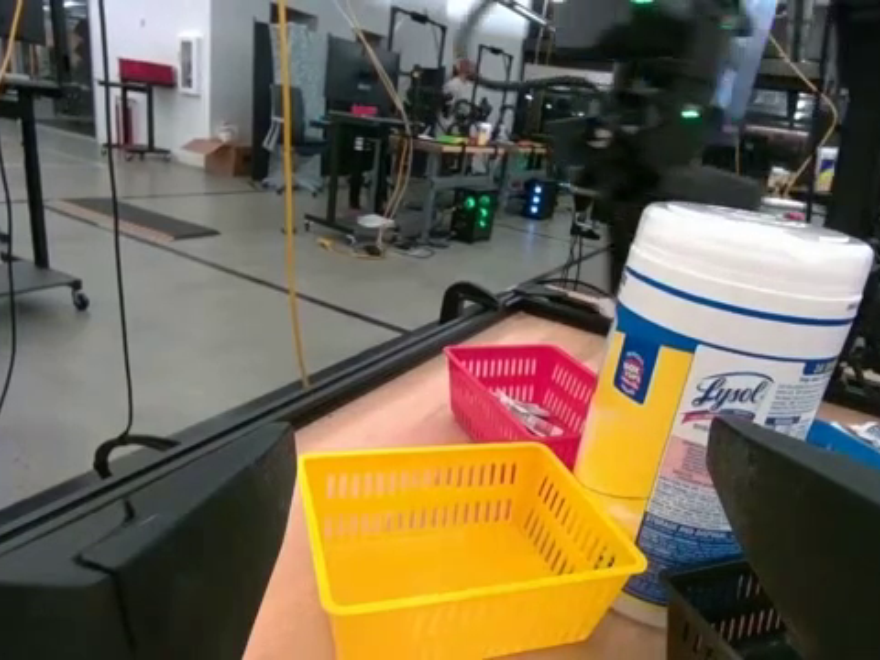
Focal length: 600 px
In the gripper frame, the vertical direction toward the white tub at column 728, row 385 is down.
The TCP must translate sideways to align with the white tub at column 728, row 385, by 11.1 centimetres to the right.
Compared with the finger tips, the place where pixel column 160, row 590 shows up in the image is lower.
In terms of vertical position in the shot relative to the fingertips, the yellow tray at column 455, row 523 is further down.
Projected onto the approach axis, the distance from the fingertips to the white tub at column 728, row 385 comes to 13.3 centimetres.
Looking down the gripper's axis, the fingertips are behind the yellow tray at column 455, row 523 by 19.7 centimetres.
